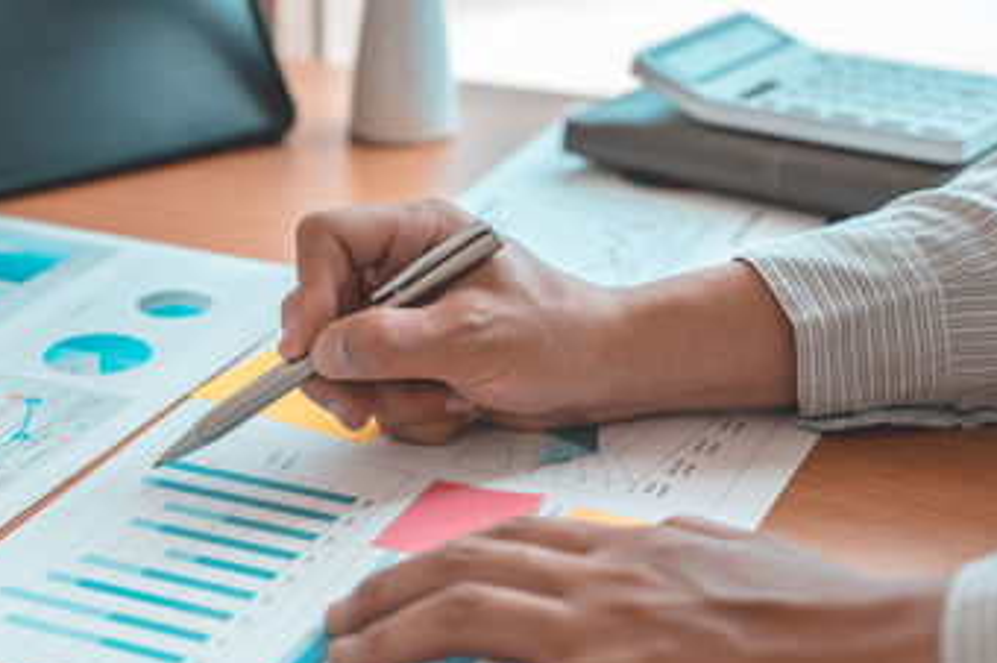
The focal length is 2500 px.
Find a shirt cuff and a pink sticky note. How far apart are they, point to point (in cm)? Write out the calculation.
Shirt cuff: pixel (860, 321), depth: about 80.5 cm
Pink sticky note: pixel (453, 514), depth: about 74.9 cm
Offset in the image plane: about 14.7 cm
Depth offset = 80.5 - 74.9 = 5.6 cm
Total distance = sqrt(offset in the image plane^2 + depth offset^2) = sqrt(14.7^2 + 5.6^2) = 15.7 cm
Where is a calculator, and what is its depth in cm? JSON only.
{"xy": [837, 95], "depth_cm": 99.9}
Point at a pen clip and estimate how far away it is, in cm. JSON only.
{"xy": [432, 262], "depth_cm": 79.5}
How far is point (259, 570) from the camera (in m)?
0.72
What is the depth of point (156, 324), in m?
0.88
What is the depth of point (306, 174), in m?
1.04
